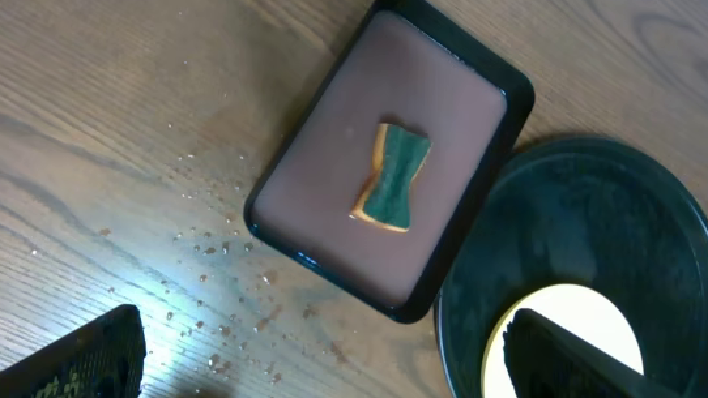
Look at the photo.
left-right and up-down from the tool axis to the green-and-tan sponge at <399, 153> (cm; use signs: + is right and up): (6.9, -8.1)
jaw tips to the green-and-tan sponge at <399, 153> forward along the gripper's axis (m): 0.297
